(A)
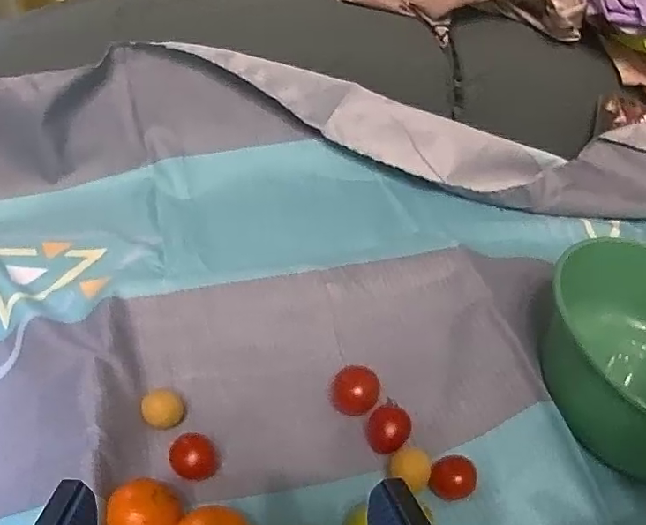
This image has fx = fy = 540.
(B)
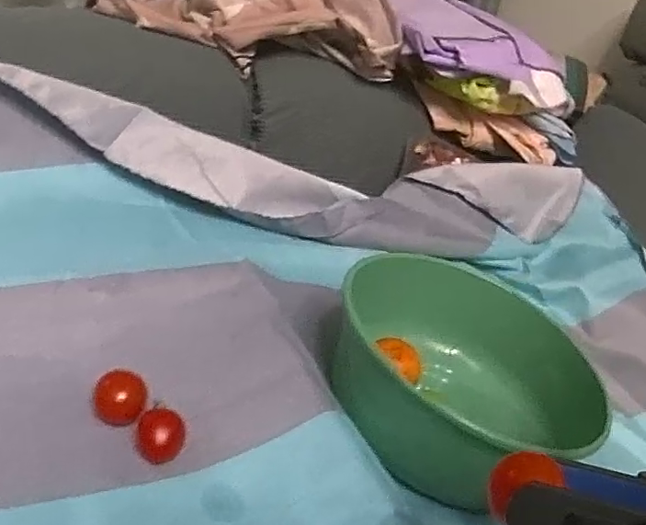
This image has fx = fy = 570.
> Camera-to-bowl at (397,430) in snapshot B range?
30.3 cm
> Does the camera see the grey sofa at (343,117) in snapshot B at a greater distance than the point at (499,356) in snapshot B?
yes
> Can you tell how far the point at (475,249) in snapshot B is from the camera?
70.2 cm
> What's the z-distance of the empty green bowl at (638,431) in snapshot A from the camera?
27.0 cm
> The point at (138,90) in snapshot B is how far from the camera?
58.8 cm
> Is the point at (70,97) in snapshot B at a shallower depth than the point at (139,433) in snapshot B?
no
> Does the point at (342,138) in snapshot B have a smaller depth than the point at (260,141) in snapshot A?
no
